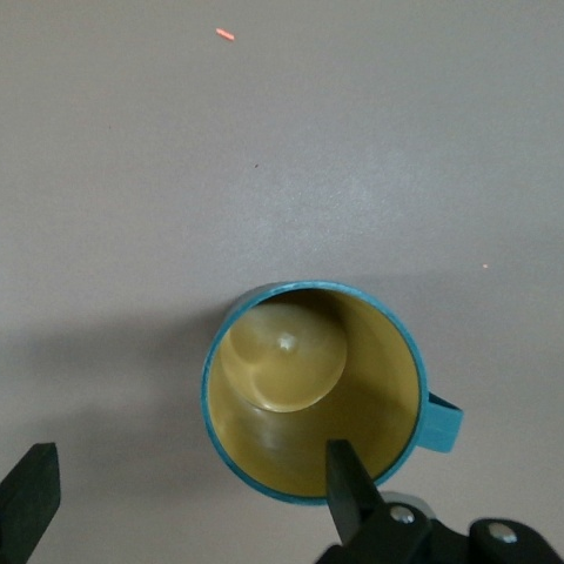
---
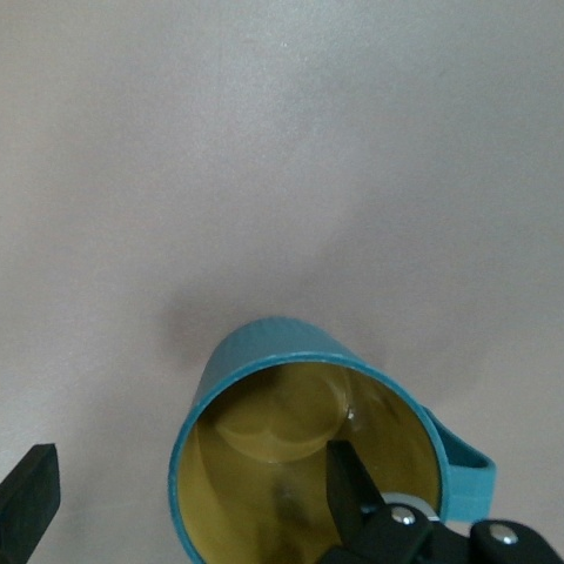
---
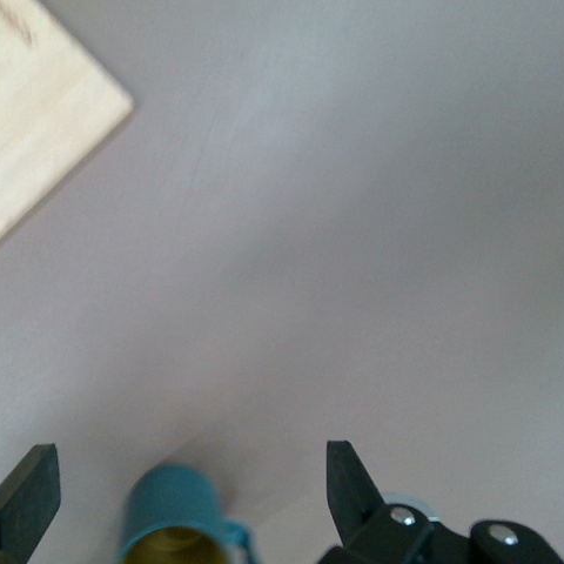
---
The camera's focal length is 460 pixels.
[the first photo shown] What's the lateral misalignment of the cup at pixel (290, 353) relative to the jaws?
Right: 5.0 centimeters
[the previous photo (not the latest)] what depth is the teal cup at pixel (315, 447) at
21.6 centimeters
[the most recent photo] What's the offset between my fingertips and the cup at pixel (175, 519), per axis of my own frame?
Left: 1.8 centimeters, then down: 10.8 centimeters, then forward: 11.9 centimeters
